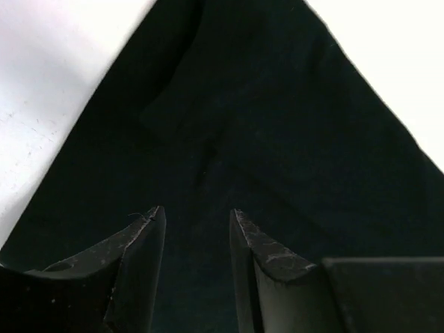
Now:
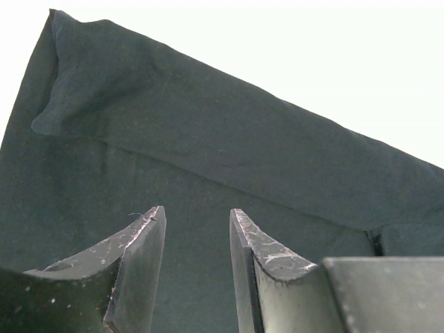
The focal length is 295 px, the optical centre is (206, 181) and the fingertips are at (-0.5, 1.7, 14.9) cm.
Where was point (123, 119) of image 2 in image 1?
[245, 124]
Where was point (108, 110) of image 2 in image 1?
[232, 109]
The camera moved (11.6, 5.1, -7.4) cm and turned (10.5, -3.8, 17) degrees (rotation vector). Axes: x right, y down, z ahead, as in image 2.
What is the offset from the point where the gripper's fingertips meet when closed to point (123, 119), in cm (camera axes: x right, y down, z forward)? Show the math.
Same point in image 1: (245, 124)
Lens distortion: small
Without the rotation = (245, 124) rotated by (-10.5, 3.8, -17) degrees = (253, 166)
Disparity in x = 253 - 123 = 130 px
Pixels from centre = 253 - 206 = 47 px
Depth = (focal length * move right - pixels from centre * move ahead) / disparity = (295 * 11.6 - 47 * (-7.4)) / 130 = (3422 - (-347.8)) / 130 = 3769.8 / 130 = 29.0 cm
Right of the camera = (x - centre x) * depth / focal length = (123 - 206) * 29.0 / 295 = -8.2 cm
Down from the camera = (y - centre y) * depth / focal length = (119 - 181) * 29.0 / 295 = -6.1 cm
Offset = (right, down, depth) - fingertips = (-8.2, -6.1, 29.0) - (-0.5, 1.7, 14.9) = (-7.7, -7.8, 14.1) cm
Would the fingertips close on that exact spot? no
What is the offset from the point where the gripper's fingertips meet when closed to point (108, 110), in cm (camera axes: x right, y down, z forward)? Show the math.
Same point in image 1: (232, 109)
Lens distortion: small
Without the rotation = (232, 109) rotated by (-10.5, 3.8, -17) degrees = (237, 156)
Disparity in x = 237 - 108 = 129 px
Pixels from centre = 237 - 206 = 31 px
Depth = (focal length * move right - pixels from centre * move ahead) / disparity = (295 * 11.6 - 31 * (-7.4)) / 129 = (3422 - (-229.4)) / 129 = 3651.4 / 129 = 28.3 cm
Right of the camera = (x - centre x) * depth / focal length = (108 - 206) * 28.3 / 295 = -9.4 cm
Down from the camera = (y - centre y) * depth / focal length = (110 - 181) * 28.3 / 295 = -6.8 cm
Offset = (right, down, depth) - fingertips = (-9.4, -6.8, 28.3) - (-0.5, 1.7, 14.9) = (-8.9, -8.5, 13.4) cm
Would the fingertips close on that exact spot? no
